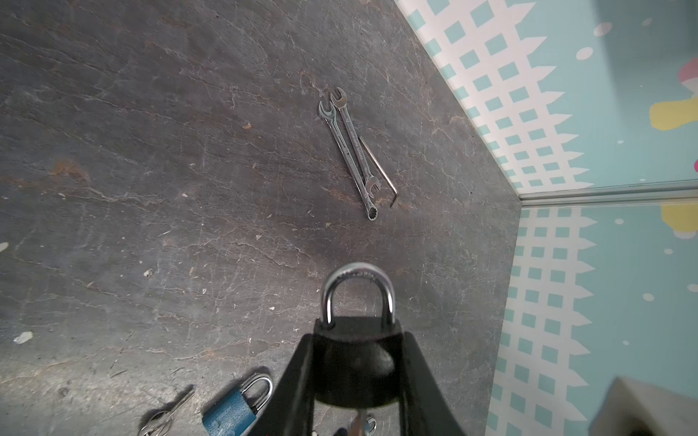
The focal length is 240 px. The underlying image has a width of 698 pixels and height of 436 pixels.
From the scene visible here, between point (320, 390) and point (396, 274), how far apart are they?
32.1 cm

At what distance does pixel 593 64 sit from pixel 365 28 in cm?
40.4

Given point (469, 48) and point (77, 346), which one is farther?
point (469, 48)

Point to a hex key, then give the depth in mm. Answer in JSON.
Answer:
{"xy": [380, 169], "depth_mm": 376}

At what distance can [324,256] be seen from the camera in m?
0.314

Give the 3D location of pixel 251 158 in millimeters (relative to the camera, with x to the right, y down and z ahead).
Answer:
(-111, -52, 264)

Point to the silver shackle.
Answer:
(356,287)

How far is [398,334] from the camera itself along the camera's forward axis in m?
0.088

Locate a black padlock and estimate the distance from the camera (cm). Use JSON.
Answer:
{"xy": [354, 340], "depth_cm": 8.4}

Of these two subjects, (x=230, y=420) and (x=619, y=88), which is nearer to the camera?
(x=230, y=420)

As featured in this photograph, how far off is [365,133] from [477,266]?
400mm

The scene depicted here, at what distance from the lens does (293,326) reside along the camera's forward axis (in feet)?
0.936

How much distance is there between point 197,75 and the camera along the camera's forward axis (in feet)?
0.774

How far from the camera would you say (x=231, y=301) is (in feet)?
0.812

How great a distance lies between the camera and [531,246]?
0.710 meters

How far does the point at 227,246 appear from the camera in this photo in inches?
9.72

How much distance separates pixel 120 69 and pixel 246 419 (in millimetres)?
317

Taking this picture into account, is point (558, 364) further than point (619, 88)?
Yes

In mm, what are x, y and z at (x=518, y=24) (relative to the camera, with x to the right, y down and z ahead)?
(283, -297, 415)

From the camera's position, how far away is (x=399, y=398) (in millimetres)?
87
